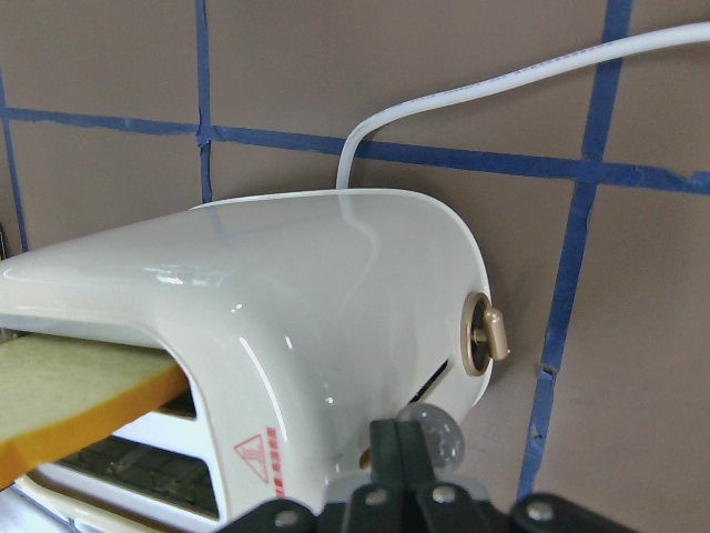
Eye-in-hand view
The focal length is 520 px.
the spot at pixel <405, 19> compared to the spot at pixel <80, 325>, nearer - The spot at pixel <80, 325>.
the spot at pixel <636, 29> depth value - 22cm.
the spot at pixel <411, 255> camera depth - 22cm.
